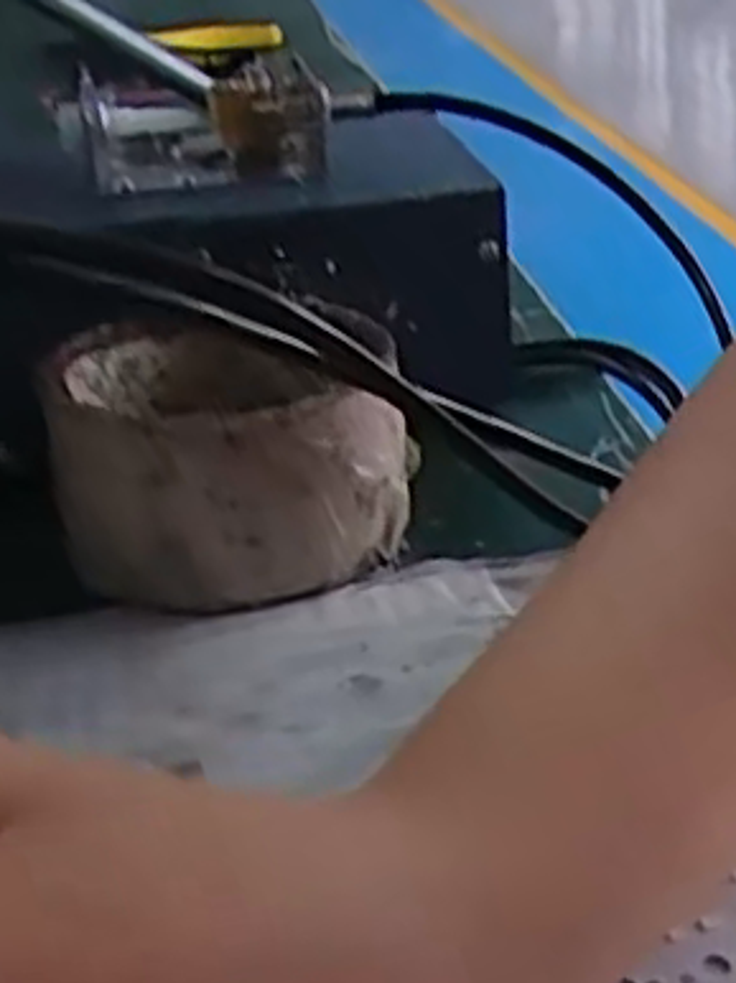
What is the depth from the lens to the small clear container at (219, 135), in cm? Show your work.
Edges: (60, 132), (329, 111)
Physical size across the line of sight ~ 7.6 cm
Apparent size = sqrt((329 - 60)**2 + (132 - 111)**2) = 270 px
Focal length ~ 1440 px
Distance from the camera = focal length * physical size / apparent size = 1440 * 7.6 / 270 = 40.5 cm
